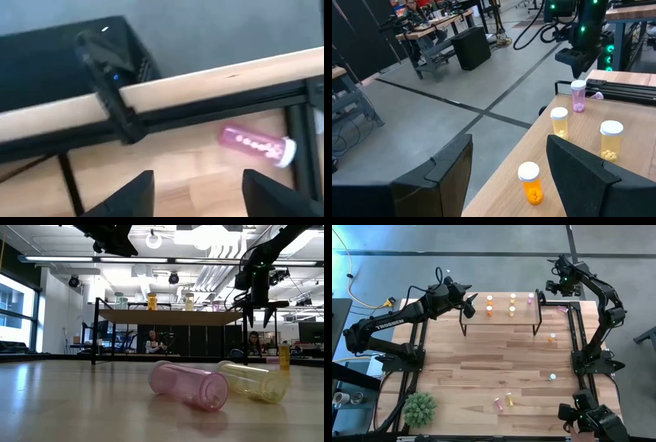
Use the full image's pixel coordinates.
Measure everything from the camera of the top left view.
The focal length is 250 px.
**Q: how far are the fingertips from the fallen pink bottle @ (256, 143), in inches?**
5.5 inches.

